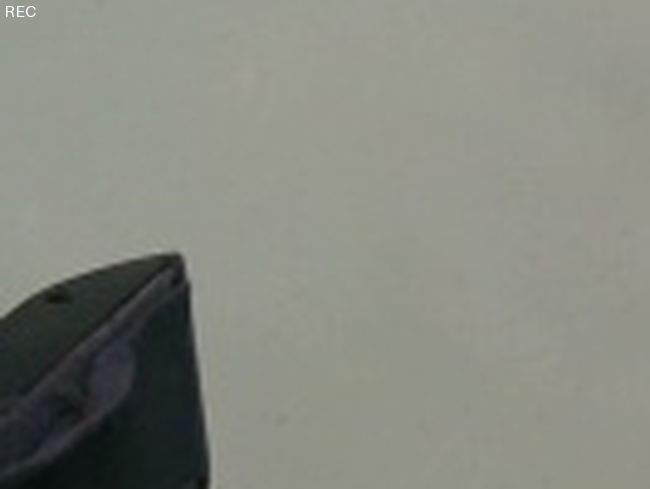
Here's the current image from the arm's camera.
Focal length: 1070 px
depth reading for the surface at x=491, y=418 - 0.171 m
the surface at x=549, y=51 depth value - 0.209 m
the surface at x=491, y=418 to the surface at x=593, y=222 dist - 0.041 m
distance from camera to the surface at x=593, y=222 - 0.186 m
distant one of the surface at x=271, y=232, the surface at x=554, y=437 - the surface at x=271, y=232
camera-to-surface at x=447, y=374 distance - 0.177 m
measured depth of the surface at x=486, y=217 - 0.192 m
